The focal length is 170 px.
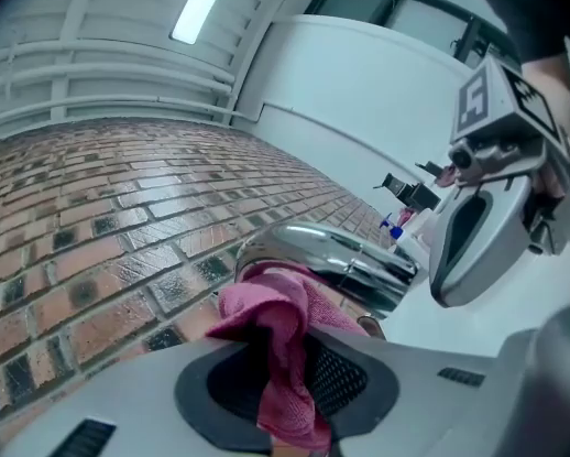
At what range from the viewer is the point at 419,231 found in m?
0.339

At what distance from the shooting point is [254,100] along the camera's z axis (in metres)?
1.586

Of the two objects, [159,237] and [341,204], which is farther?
[341,204]

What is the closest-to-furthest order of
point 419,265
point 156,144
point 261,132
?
point 419,265 → point 156,144 → point 261,132

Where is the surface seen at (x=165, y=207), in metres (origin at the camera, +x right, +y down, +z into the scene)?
(-0.252, -0.049, 0.307)

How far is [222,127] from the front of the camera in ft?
4.679

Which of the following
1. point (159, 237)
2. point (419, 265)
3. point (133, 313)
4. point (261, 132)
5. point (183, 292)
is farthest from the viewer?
point (261, 132)

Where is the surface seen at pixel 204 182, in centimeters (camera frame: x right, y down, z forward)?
(-23.6, -14.0, 45.6)

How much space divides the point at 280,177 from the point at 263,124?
1.223 metres

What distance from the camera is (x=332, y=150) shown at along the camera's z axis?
1353 mm

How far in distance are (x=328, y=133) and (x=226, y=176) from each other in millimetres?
1168

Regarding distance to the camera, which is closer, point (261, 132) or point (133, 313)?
point (133, 313)

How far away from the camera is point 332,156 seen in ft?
4.496

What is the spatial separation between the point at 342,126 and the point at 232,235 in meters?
1.391

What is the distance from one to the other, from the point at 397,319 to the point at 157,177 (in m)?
0.692

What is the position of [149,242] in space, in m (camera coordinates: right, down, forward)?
(-0.225, 0.019, 0.227)

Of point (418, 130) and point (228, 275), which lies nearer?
point (228, 275)

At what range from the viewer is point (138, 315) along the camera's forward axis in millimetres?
143

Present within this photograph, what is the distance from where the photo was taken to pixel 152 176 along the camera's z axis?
36.9 centimetres

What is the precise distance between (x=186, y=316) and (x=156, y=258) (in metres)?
0.108

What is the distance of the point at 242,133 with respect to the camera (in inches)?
59.86

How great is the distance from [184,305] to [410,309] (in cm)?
44.1

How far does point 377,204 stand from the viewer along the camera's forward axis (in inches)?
49.93
